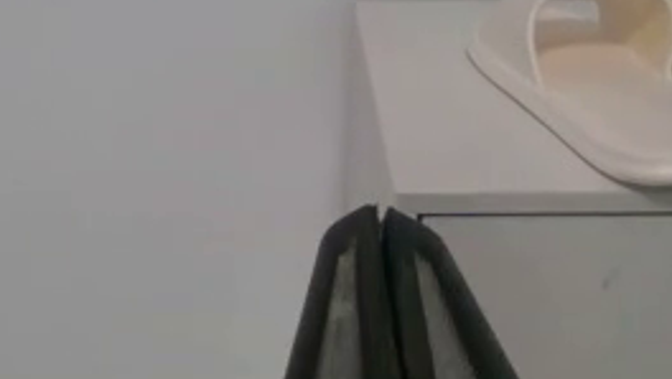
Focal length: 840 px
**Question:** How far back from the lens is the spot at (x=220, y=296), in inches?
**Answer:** 20.0 in.

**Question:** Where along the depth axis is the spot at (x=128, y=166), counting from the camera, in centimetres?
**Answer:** 46.9 cm.

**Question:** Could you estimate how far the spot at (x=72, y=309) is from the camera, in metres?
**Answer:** 0.507 m.

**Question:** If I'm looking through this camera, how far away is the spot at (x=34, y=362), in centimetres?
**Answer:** 52.3 cm.

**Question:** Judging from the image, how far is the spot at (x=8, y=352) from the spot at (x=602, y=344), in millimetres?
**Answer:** 389 mm.

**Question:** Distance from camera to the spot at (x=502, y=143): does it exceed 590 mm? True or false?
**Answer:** False.

